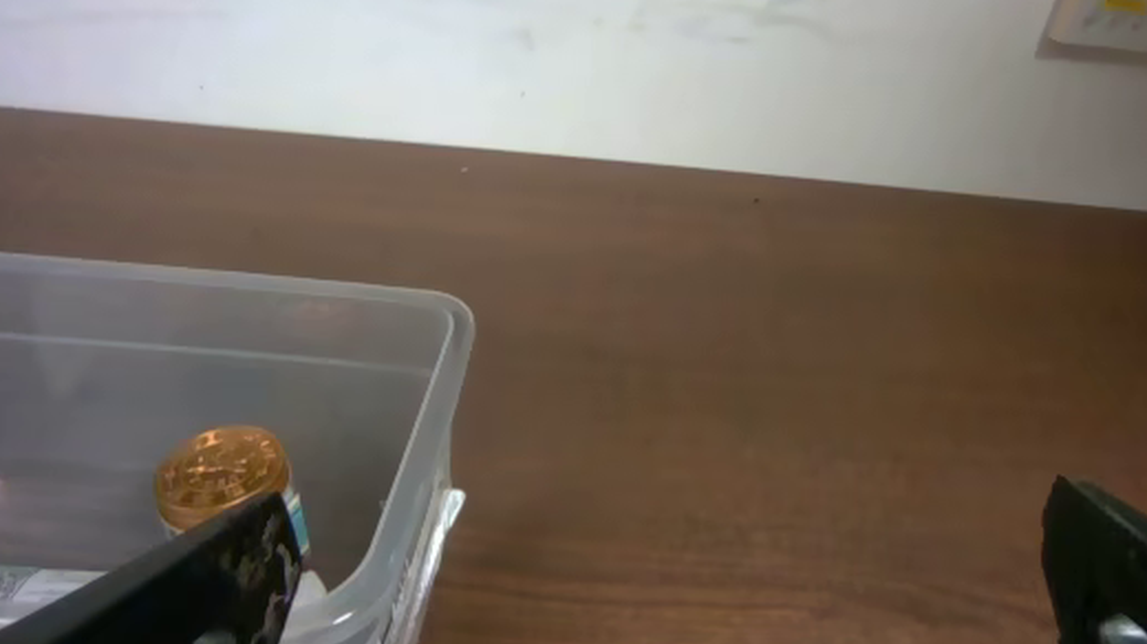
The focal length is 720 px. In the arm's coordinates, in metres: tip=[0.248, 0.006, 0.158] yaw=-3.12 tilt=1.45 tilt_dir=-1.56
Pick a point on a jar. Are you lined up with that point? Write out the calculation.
Jar: at (228, 466)
Going straight down, the gripper lands: below the image
Offset right in the image ≈ -0.127 m
Offset up in the image ≈ 0.105 m
Image right, in the arm's axes = (cos(yaw), sin(yaw)) = (cos(-3.12), sin(-3.12)) = (-1.000, -0.022)
Image up, in the arm's axes = (-sin(yaw), cos(yaw)) = (0.022, -1.000)
Move = offset right × image right + offset up × image up = -0.127 × (-1.000, -0.022) + 0.105 × (0.022, -1.000) = (0.129, -0.102) m
Goal = tip + move = (0.248, 0.006) + (0.129, -0.102) = (0.377, -0.096) m
Distance to move = √(0.129² + (-0.102)²) = 0.164 m
Lined up (within 0.02 m)? 0.164 ≥ 0.02, so no
